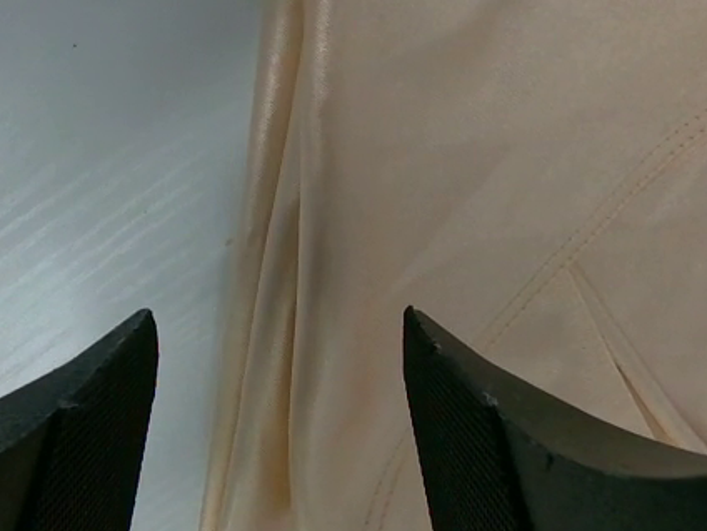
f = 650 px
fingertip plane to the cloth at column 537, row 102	6.5 centimetres
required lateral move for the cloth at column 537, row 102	right
